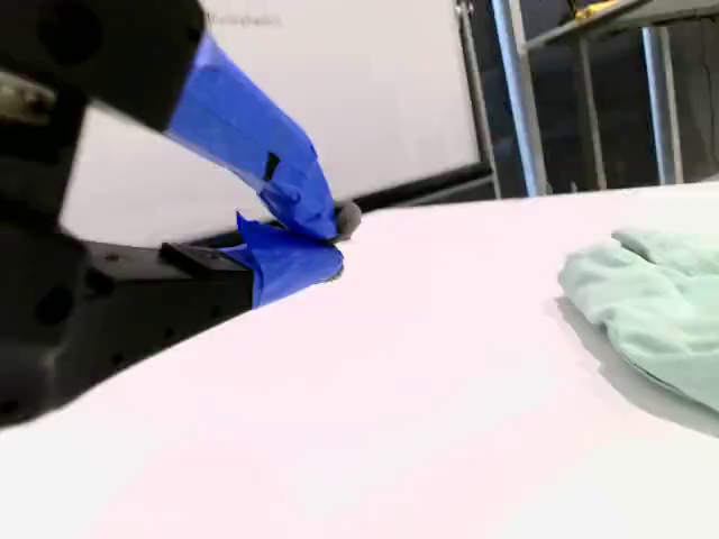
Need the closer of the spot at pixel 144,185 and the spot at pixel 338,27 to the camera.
spot at pixel 144,185
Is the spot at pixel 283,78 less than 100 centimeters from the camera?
yes
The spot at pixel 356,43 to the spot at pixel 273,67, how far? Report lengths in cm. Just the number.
14.7
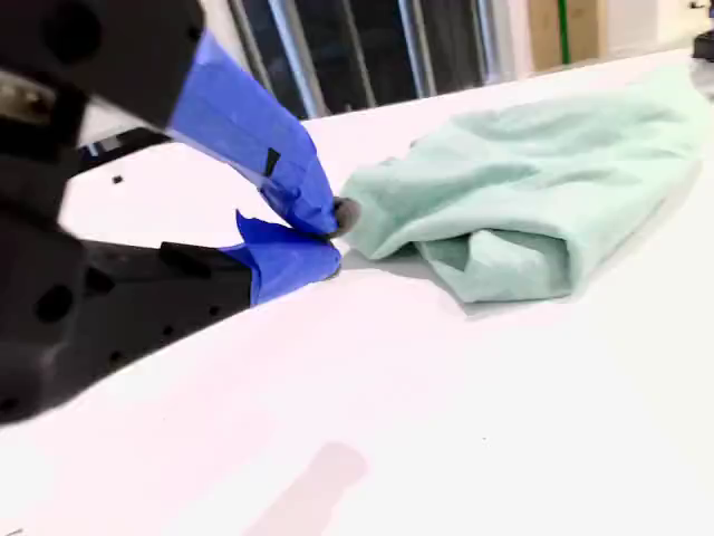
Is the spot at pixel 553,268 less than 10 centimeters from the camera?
no
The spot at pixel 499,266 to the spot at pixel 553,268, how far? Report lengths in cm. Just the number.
1.9
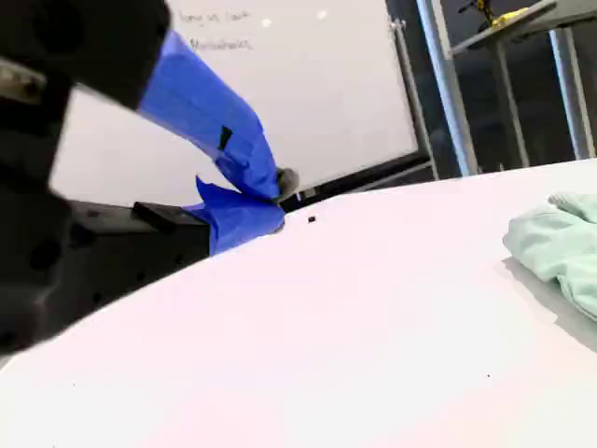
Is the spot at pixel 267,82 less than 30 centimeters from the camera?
no
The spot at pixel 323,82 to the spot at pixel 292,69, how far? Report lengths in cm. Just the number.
6.7
